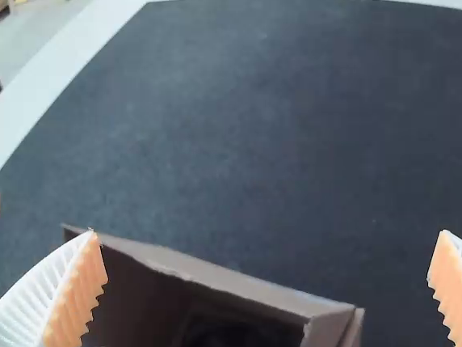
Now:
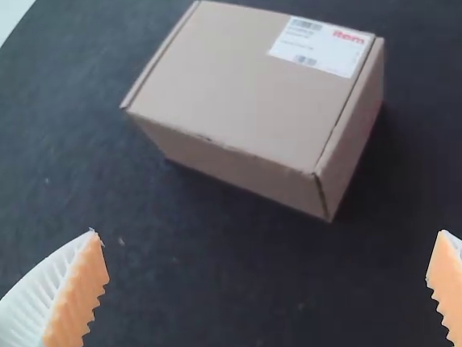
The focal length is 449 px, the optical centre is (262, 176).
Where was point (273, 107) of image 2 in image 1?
out of view
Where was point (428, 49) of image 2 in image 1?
[414, 275]
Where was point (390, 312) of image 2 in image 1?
out of view
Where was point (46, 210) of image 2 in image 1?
out of view
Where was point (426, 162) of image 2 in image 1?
out of view
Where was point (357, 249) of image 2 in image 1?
out of view
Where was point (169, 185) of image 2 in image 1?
out of view
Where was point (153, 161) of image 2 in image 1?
out of view
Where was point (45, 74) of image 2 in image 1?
[10, 271]
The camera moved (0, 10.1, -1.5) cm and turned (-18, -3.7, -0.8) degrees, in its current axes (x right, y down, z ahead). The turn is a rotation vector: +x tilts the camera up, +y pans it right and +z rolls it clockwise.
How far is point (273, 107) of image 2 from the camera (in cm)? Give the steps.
Match in image 1: out of view, so can't triangulate
Depth by eye ≈ 30.6 cm
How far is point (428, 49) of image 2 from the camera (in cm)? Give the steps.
Match in image 1: (414, 275)
Lens distortion: too large to triangulate
Depth by eye ≈ 41.4 cm
